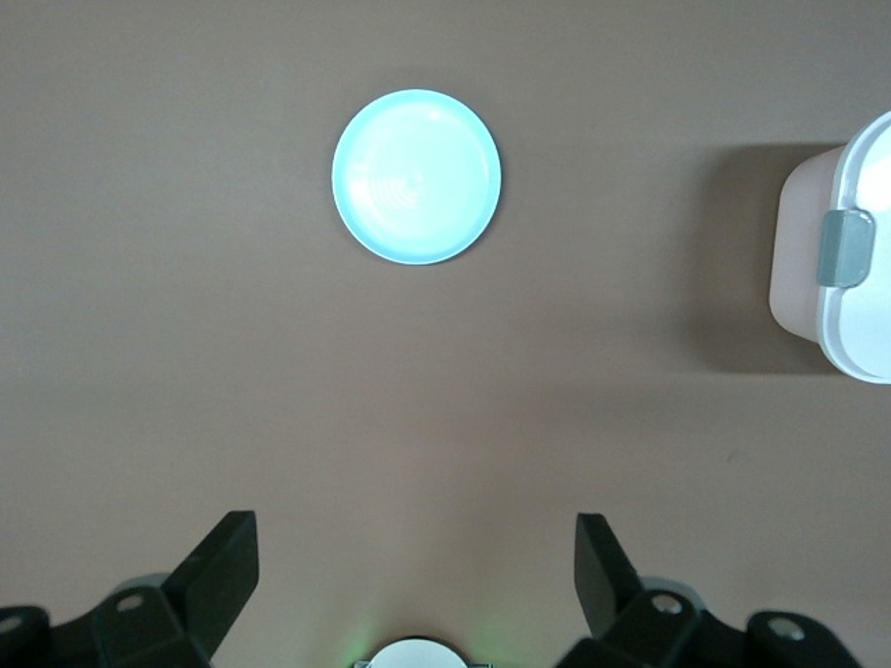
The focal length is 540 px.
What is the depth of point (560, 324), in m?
0.630
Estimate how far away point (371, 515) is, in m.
0.681
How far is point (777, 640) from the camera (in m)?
0.093
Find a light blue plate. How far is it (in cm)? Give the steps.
Pixel: (415, 173)
Edges: (416, 89), (416, 263)
Size in pixels = 263 - 89 = 174 px
True size ≈ 18.6 cm
Depth = focal length * true size / size in pixels = 540 * 18.6 / 174 = 57.7 cm
